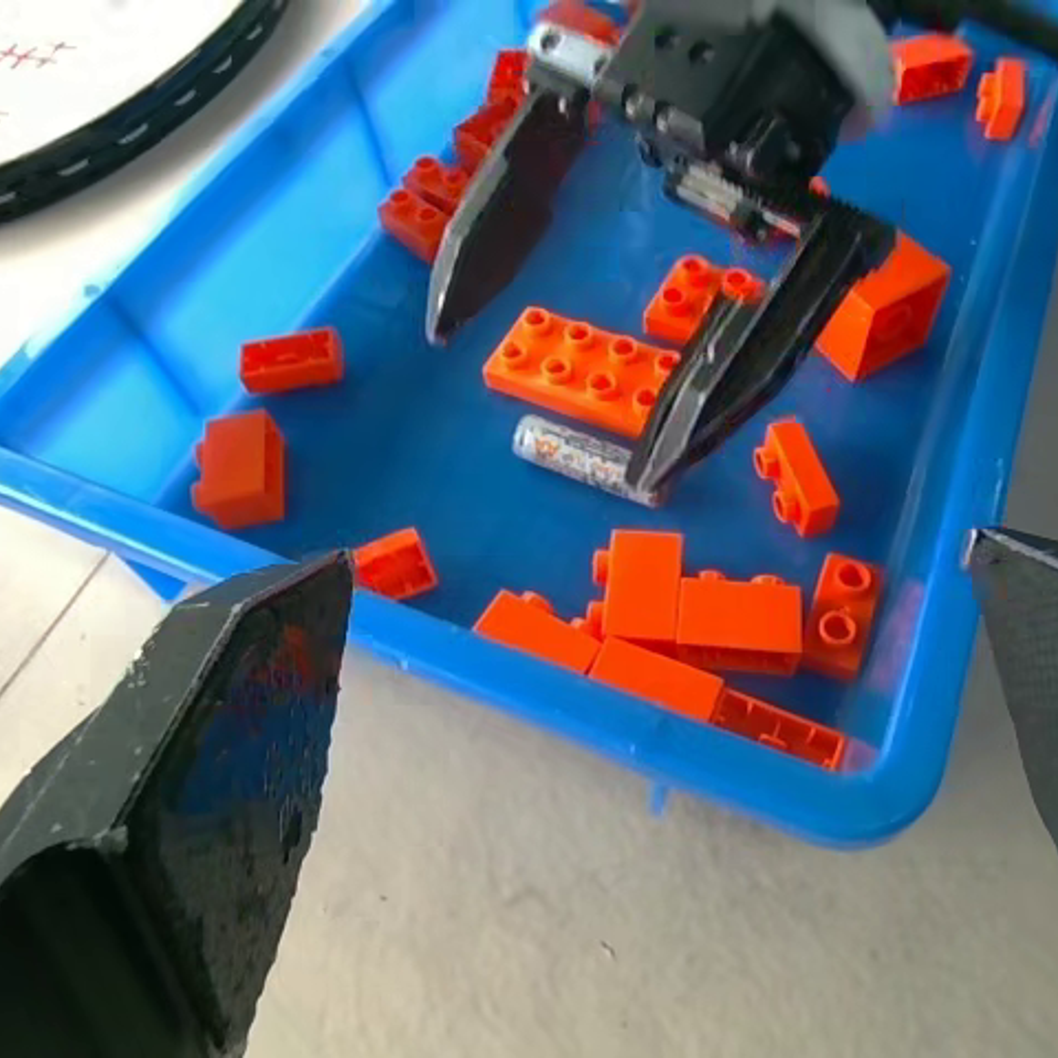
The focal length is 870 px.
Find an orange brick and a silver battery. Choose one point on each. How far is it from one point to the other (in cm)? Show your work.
Orange brick: pixel (563, 364), depth ~ 25.3 cm
Silver battery: pixel (543, 441), depth ~ 23.9 cm
Offset across the image ~ 2.5 cm
Depth offset = 25.3 - 23.9 = 1.4 cm
Distance = sqrt(offset across the image**2 + depth offset**2) = sqrt(2.5**2 + 1.4**2) = 2.9 cm
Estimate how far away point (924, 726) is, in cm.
14.8
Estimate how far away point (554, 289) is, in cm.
28.4
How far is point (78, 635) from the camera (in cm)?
23.4
